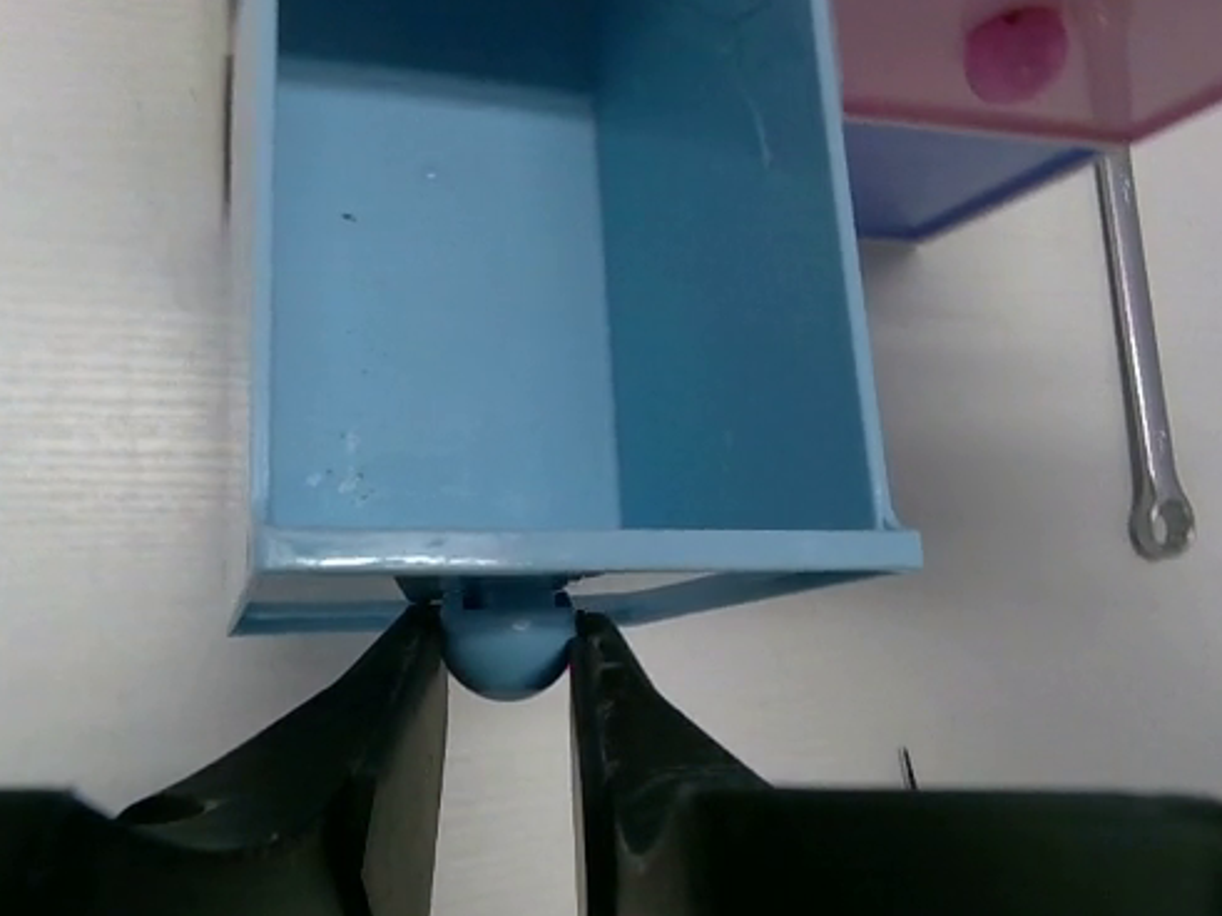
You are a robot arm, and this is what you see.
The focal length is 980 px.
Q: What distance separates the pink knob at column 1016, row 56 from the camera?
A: 19.5cm
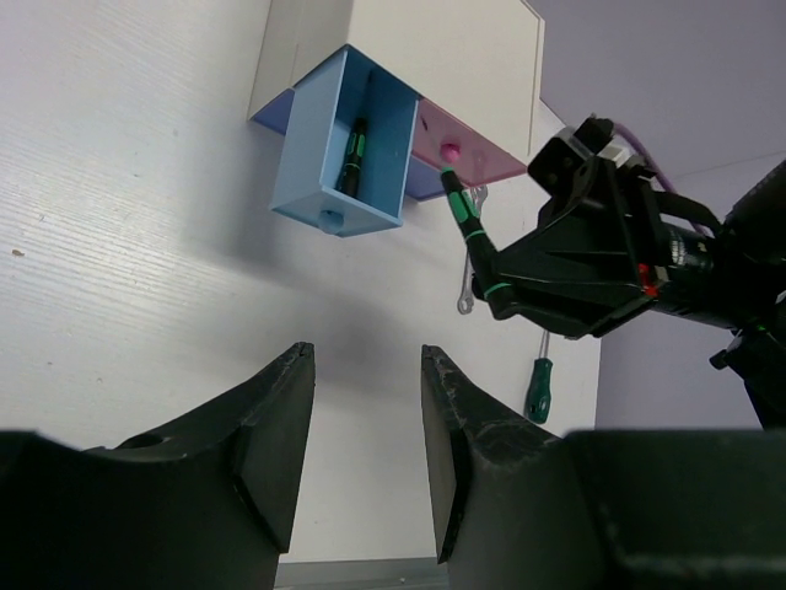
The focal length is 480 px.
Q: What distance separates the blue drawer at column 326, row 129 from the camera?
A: 32.8cm
